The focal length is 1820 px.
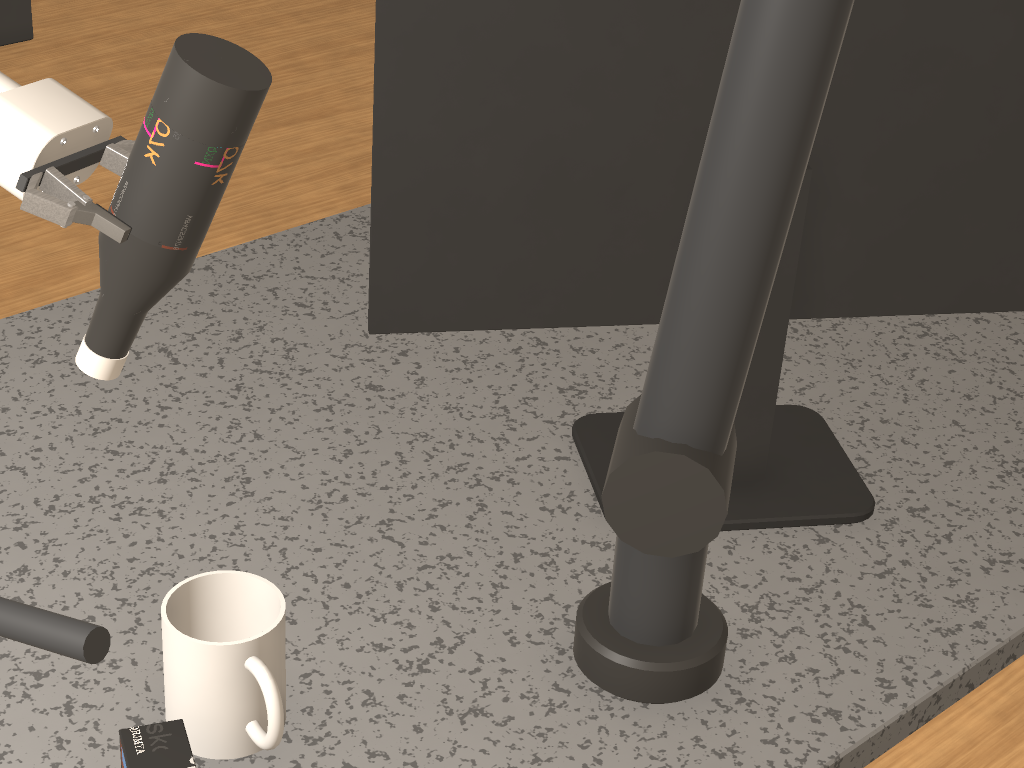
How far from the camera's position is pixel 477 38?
125.6 centimetres

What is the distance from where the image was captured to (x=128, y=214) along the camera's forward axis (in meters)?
1.09

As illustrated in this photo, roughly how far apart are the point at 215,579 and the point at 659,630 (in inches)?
11.65

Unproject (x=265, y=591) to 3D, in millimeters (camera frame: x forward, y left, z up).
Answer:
(1171, 158, -133)

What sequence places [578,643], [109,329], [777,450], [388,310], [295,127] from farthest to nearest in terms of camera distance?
1. [295,127]
2. [777,450]
3. [388,310]
4. [578,643]
5. [109,329]

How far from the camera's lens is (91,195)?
11.359 feet

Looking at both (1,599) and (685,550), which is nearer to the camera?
(1,599)

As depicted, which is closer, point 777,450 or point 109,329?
point 109,329

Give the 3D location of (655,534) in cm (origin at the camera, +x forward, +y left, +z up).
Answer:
(116.8, -9.2, -9.6)

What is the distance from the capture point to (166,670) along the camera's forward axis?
114.6 cm

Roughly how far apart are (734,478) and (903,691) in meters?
0.26

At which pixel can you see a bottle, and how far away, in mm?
[172, 187], 1072 mm

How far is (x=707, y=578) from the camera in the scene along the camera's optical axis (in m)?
1.36

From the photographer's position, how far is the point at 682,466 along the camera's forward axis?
1.14m

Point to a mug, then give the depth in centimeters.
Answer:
(225, 675), 112.3 centimeters

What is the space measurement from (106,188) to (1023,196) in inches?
94.78

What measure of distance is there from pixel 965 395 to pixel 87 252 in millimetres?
2019

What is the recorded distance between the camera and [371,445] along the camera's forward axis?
58.62 inches

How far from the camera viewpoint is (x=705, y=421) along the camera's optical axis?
1.14 metres
